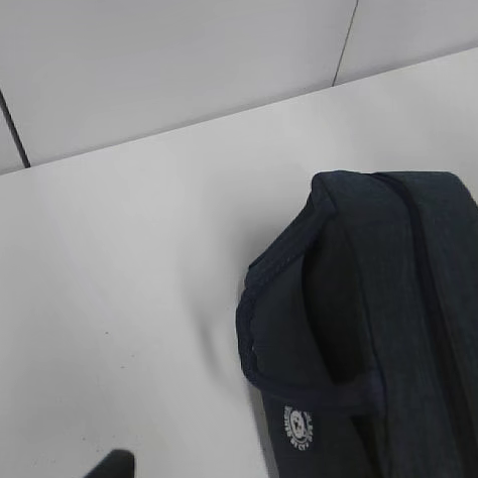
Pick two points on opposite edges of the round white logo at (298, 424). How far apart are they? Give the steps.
Physical size ≈ 3.0 cm
Edges: (298, 410), (298, 449)
Apparent size = 449 - 410 = 39 px
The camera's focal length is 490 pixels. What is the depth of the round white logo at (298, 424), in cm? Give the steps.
Depth = focal length × physical size / apparent size = 490 × 3.0 / 39 = 37.7 cm
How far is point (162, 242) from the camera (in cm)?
53.9
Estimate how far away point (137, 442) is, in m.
0.43
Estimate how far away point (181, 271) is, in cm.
52.1
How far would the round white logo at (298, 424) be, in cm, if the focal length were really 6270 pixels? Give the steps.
Depth = focal length × physical size / apparent size = 6270 × 3.0 / 39 = 482.3 cm
